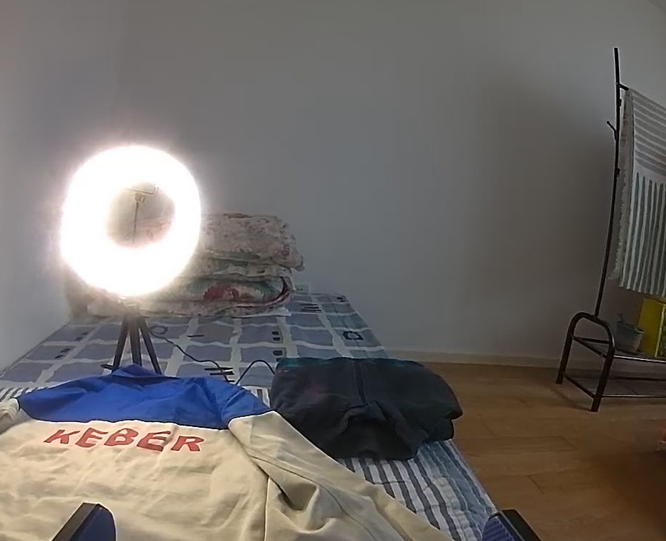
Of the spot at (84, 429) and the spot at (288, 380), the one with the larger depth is the spot at (288, 380).
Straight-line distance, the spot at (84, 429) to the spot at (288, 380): 1.1 feet.
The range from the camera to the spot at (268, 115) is 5.4 feet.
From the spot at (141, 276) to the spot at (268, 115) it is 3.7 feet.
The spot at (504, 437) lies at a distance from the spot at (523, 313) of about 2.5 feet.
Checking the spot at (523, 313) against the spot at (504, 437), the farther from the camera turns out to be the spot at (523, 313).
